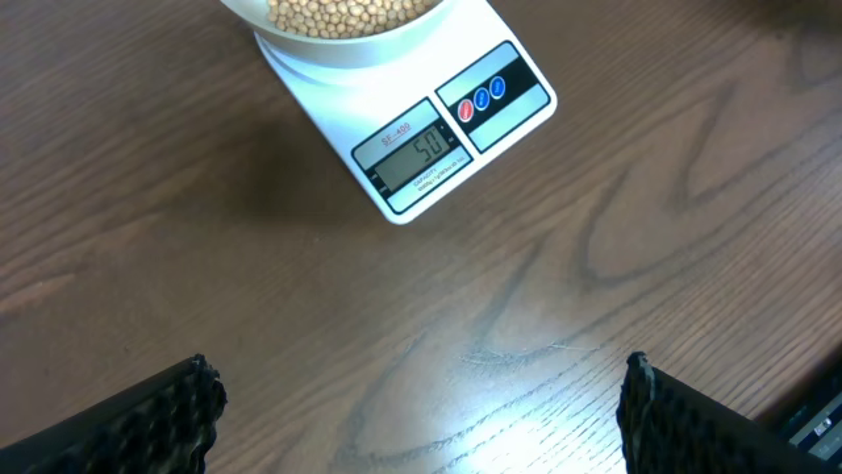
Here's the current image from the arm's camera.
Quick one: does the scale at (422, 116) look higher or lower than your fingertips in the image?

Higher

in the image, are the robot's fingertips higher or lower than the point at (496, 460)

Higher

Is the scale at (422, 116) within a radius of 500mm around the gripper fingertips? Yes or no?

Yes

